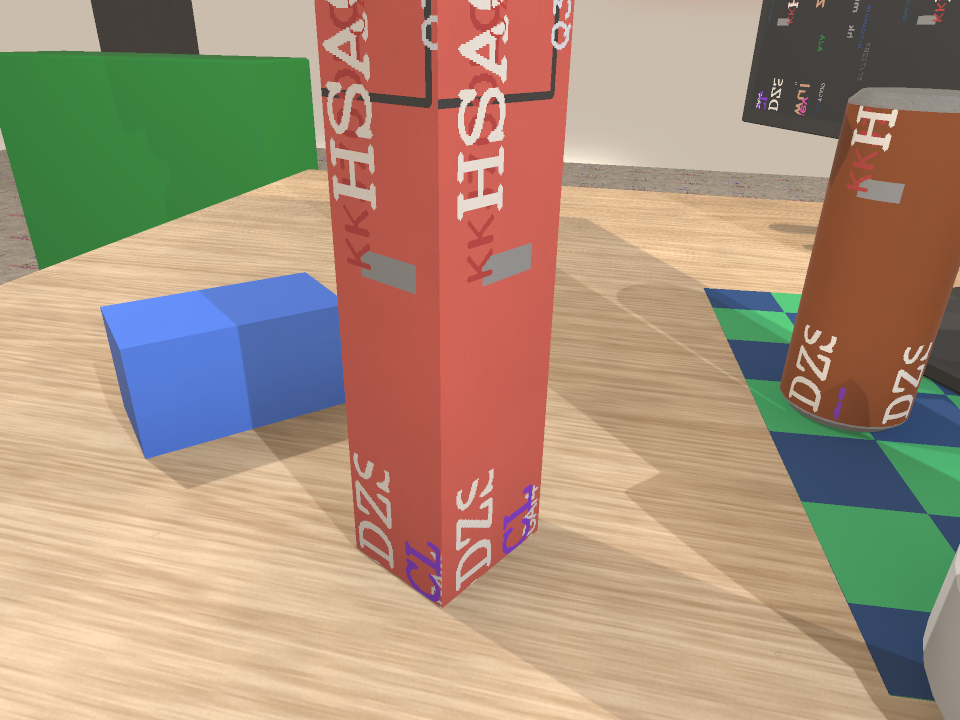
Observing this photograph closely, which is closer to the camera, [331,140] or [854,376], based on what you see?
[331,140]

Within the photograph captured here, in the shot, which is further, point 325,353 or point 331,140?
point 325,353

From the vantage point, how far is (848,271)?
0.870ft

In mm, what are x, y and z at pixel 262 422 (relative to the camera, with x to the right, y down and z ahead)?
(-91, 26, 284)

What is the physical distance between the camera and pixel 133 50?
2547mm

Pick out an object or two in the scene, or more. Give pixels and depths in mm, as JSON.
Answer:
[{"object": "block", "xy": [225, 359], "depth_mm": 265}]

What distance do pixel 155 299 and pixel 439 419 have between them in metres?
0.18

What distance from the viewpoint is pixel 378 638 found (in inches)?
7.34

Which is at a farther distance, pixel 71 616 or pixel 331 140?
pixel 71 616

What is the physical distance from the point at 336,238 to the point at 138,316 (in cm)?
13.9

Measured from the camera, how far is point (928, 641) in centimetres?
17.8

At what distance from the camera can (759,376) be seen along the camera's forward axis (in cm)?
33.5

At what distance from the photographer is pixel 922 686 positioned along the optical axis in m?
0.17

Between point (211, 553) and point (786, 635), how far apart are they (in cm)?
17.4

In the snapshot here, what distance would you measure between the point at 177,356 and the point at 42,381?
112 millimetres

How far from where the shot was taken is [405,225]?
0.15 meters

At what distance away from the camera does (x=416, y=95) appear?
139mm

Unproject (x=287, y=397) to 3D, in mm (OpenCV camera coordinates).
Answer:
(-82, 16, 287)
